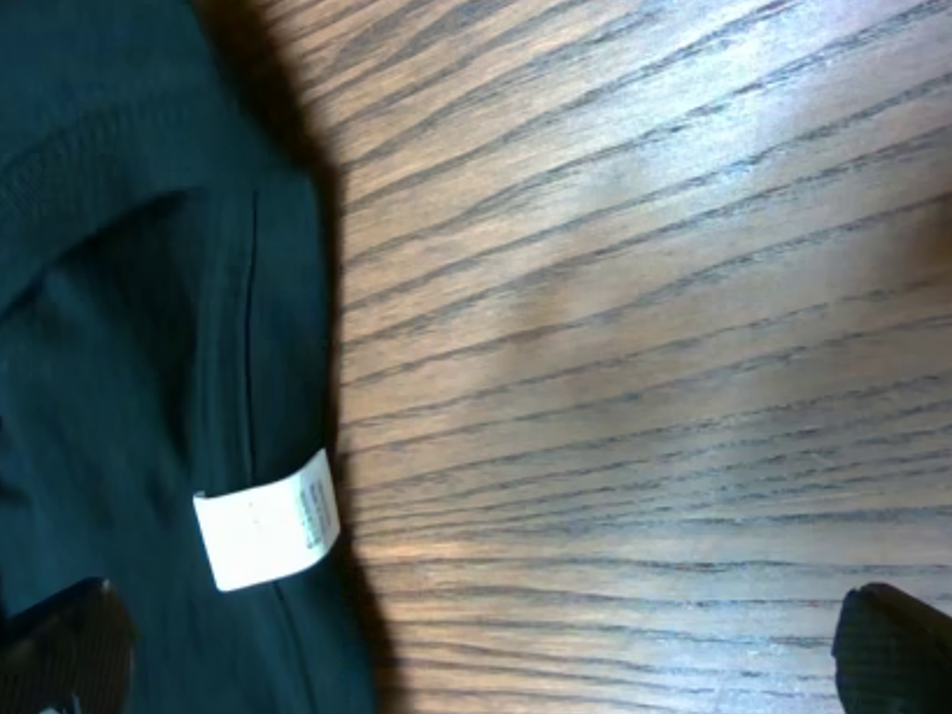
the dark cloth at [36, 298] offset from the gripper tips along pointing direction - 9.1 centimeters
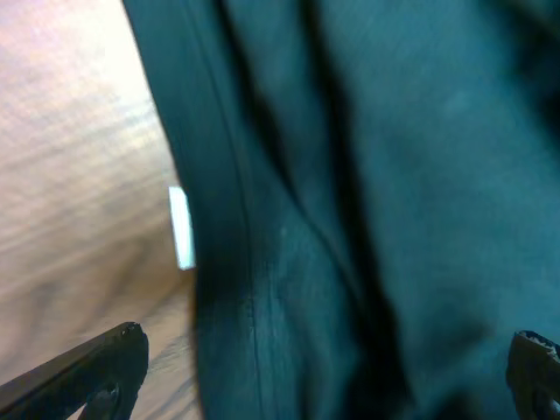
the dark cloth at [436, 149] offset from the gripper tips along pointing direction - 7.7 centimeters
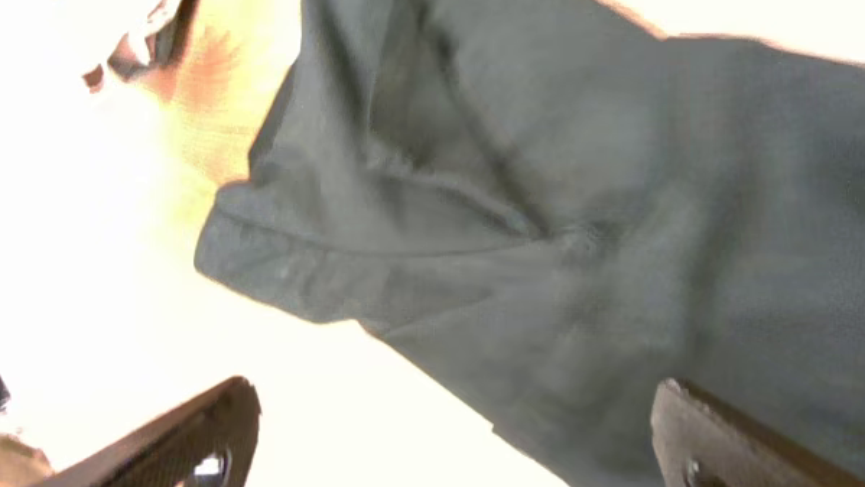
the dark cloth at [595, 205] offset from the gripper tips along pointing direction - 12.7 centimeters
